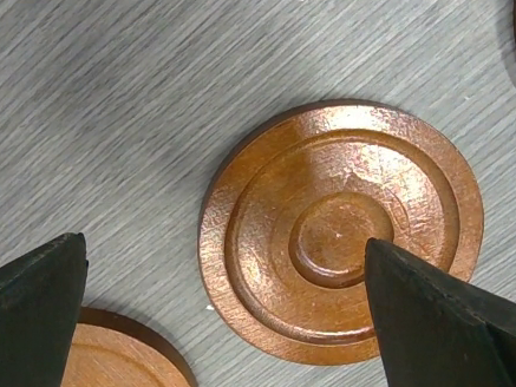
**Is the separation between the wooden coaster at pixel (x=345, y=176) and the tool tip below 10 cm?**
yes

